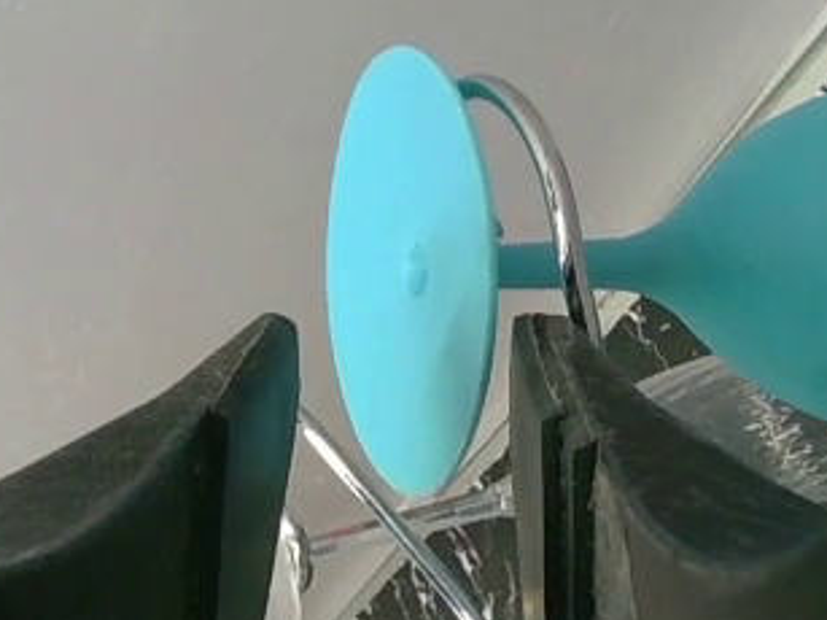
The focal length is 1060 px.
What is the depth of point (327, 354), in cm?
62.3
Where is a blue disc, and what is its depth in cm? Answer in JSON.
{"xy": [413, 257], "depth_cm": 18.0}
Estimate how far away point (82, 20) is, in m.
0.405
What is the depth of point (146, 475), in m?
0.086
